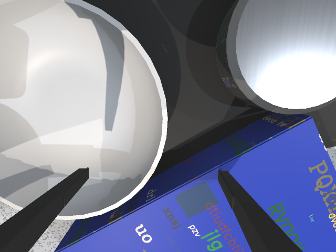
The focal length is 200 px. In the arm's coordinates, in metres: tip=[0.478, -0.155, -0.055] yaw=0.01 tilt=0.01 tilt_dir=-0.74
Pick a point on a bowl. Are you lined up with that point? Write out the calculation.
Bowl: pixel (75, 106)
Where the gripper would land: (156, 153)
Gap right in the picture ≈ -0.060 m
Gap up in the picture ≈ 0.038 m
Picture right, in the arm's axes = (cos(yaw), sin(yaw)) = (cos(0.01), sin(0.01)) = (1.000, 0.010)
Picture up, in the arm's axes = (-sin(yaw), cos(yaw)) = (-0.010, 1.000)
Move = gap right × picture right + gap up × picture up = -0.060 × (1.000, 0.010) + 0.038 × (-0.010, 1.000) = (-0.060, 0.037) m
Target = tip + move = (0.478, -0.155) + (-0.060, 0.037) = (0.418, -0.118) m
Distance to move = √((-0.060)² + 0.037²) = 0.070 m
Lined up (within 0.02 m)? 0.070 ≥ 0.02, so no
